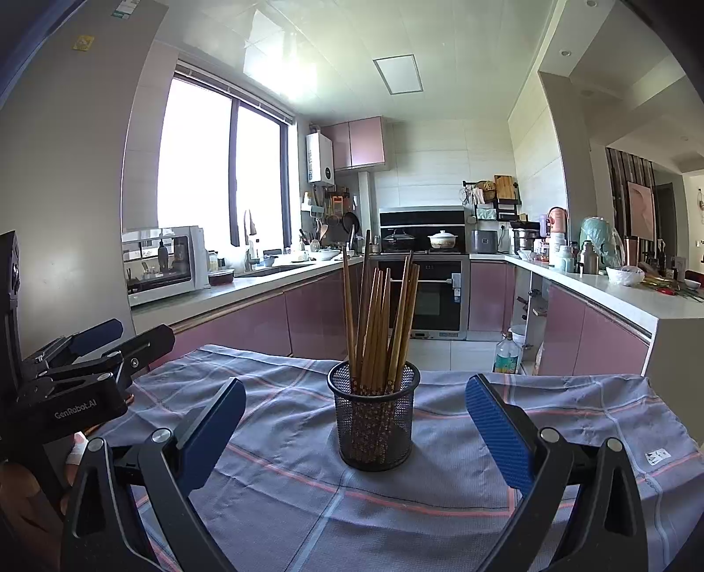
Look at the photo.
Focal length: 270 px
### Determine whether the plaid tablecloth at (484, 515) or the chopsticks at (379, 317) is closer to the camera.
the plaid tablecloth

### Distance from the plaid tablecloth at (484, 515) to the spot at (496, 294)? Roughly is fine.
approx. 2333 millimeters

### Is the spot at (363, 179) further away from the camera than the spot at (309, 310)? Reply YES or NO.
YES

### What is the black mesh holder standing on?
A cloth-covered table

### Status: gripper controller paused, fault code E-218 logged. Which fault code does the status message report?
The status message reports fault code E-218.

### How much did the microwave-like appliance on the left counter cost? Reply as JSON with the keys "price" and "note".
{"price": null, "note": "The price can't be told from the photo."}

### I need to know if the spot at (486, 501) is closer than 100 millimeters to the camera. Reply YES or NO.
NO

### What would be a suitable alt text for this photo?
A robotic gripper's view of chopsticks in a black mesh holder on a cloth-covered table in a kitchen.

